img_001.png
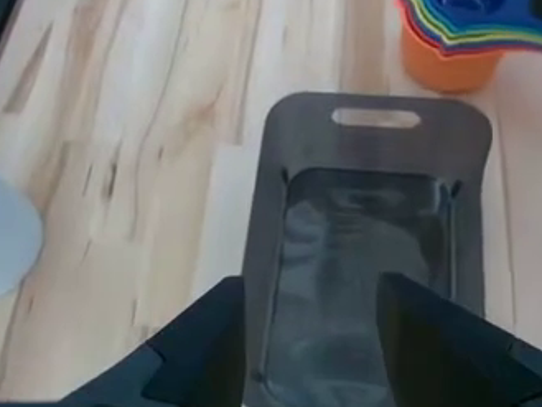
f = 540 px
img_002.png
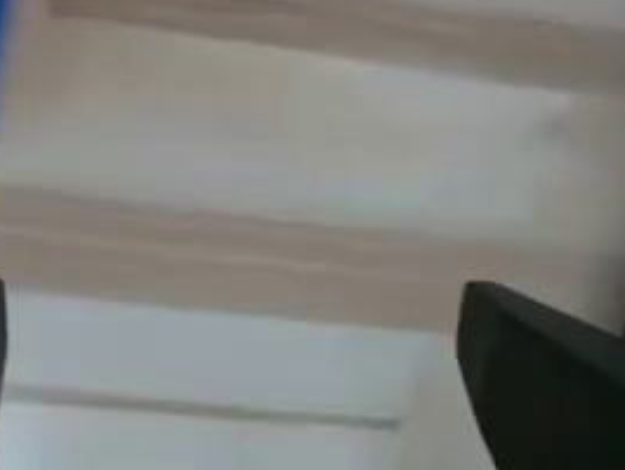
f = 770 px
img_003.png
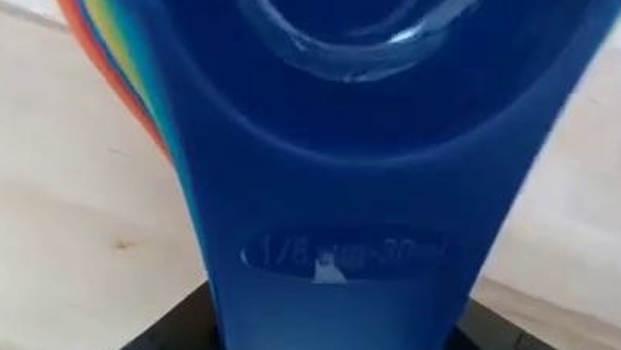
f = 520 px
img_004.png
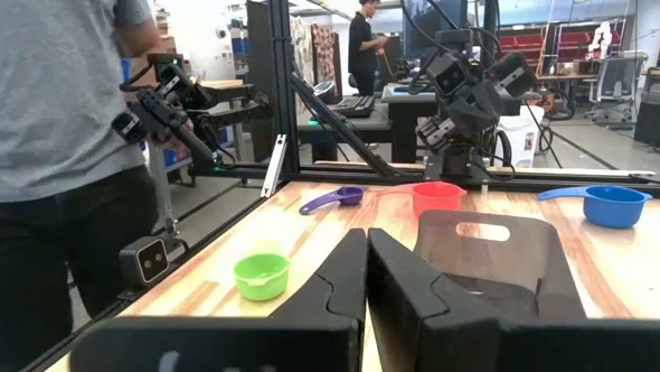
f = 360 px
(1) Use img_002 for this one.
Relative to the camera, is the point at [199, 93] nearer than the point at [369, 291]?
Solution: yes
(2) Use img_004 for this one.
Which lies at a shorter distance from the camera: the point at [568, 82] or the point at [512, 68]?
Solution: point at [512, 68]
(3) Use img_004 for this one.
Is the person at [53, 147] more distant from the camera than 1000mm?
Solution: no
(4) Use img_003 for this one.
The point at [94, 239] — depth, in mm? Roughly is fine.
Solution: 135
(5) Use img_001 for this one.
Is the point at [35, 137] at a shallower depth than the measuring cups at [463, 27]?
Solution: no
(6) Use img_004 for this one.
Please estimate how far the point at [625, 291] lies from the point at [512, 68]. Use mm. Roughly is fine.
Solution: 327
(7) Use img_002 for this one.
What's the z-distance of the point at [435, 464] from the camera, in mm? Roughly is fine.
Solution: 321
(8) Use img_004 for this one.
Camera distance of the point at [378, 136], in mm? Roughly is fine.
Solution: 1164
